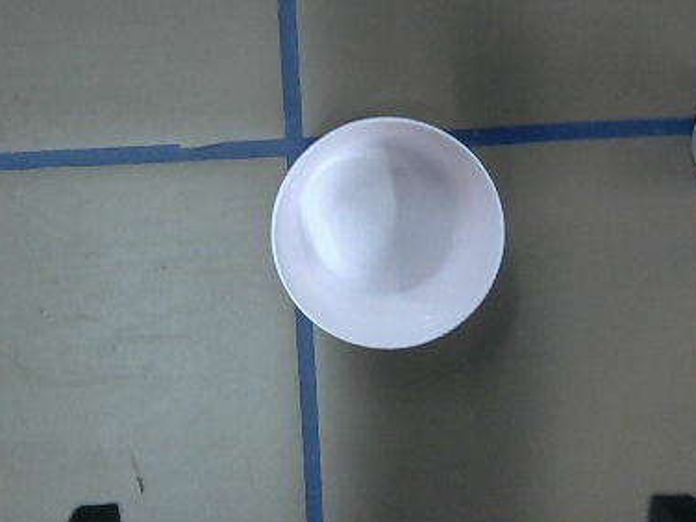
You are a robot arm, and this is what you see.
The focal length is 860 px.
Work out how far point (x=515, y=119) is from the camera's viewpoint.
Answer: Approx. 47.4 centimetres
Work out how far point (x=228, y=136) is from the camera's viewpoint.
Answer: Approx. 47.0 centimetres
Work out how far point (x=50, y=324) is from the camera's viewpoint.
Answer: Approx. 48.9 centimetres
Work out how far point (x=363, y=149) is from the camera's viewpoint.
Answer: Approx. 46.6 centimetres
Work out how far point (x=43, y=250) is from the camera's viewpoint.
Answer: Approx. 48.0 centimetres
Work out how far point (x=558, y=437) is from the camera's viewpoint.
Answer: Approx. 51.3 centimetres
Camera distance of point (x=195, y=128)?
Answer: Approx. 46.9 centimetres
